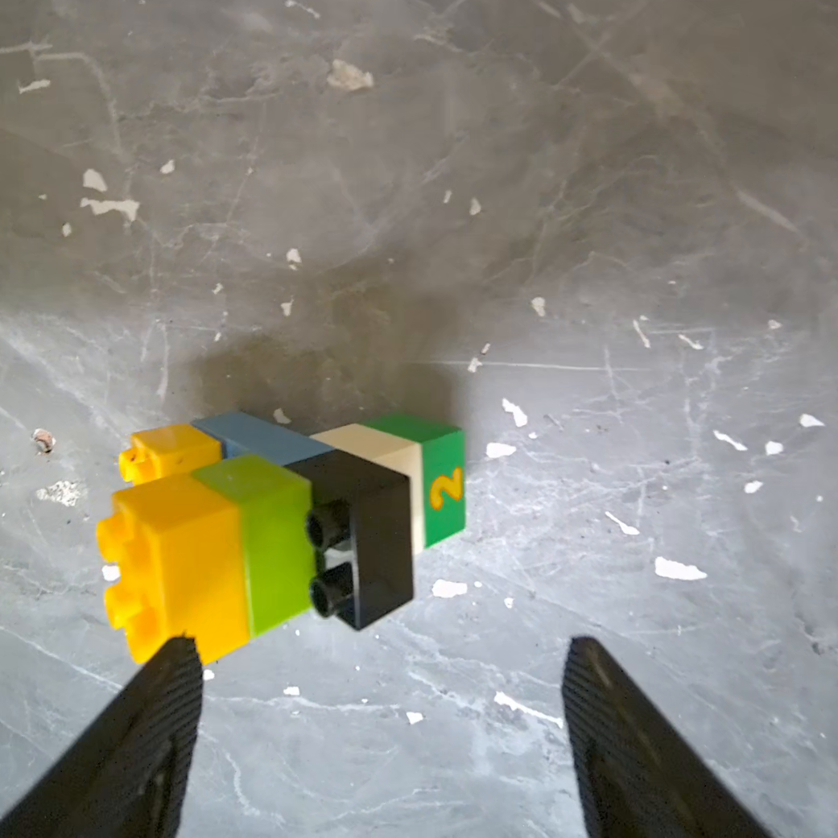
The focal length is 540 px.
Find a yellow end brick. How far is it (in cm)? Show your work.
Location: (168, 450)
Edge pixels: (119, 463), (214, 439)
Apparent span = √((214 - 119)² + (463 - 439)²) = 98 px
True span ≈ 3.1 cm
Distance = focal length · true span / apparent span = 540 · 3.1 / 98 = 17.1 cm
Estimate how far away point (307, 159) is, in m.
0.19
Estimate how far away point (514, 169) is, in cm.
17.8
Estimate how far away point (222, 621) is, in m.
0.12
